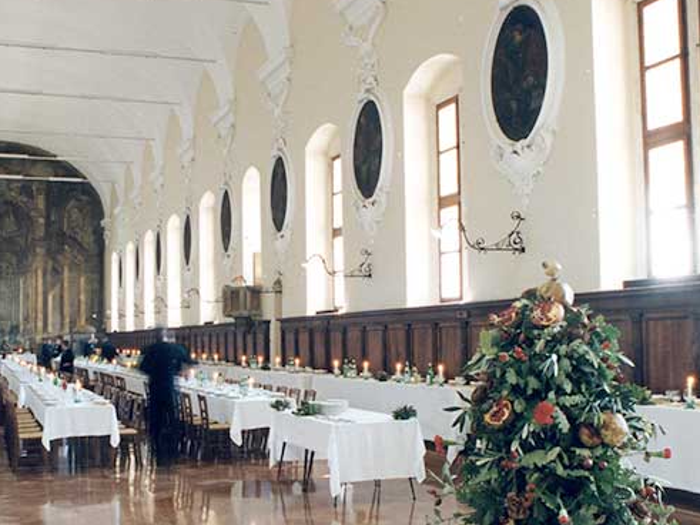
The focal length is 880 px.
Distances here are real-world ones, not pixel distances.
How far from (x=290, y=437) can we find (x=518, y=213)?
3706 mm

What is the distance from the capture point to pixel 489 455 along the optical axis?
2.13 m

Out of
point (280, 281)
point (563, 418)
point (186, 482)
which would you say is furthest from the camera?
point (280, 281)

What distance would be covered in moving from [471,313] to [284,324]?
7.00 m

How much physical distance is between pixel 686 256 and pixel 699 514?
2.75 m

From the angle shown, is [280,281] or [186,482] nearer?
[186,482]

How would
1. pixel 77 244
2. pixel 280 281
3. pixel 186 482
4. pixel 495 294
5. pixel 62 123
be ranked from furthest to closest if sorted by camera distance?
pixel 77 244, pixel 62 123, pixel 280 281, pixel 495 294, pixel 186 482

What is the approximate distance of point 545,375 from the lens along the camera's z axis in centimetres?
212

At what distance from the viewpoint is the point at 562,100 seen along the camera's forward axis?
940cm

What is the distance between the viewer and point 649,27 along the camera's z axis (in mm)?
9084

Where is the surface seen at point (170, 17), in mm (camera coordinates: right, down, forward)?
(-4182, -5663, 20656)

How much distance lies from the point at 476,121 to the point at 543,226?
72.7 inches

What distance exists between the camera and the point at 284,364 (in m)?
16.9

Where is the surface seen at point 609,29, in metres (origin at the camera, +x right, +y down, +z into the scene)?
(2.61, -2.34, 9.13)

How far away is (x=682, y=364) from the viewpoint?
7.61 metres

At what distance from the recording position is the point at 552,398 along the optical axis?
2.09 meters

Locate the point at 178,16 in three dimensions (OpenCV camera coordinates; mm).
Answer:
(-3956, -5656, 20524)

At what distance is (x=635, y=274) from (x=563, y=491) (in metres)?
7.26

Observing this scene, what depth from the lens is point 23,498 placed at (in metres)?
7.82

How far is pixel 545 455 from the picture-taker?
203cm

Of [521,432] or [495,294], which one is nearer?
[521,432]

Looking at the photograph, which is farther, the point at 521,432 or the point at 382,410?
the point at 382,410

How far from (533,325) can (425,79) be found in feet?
35.1
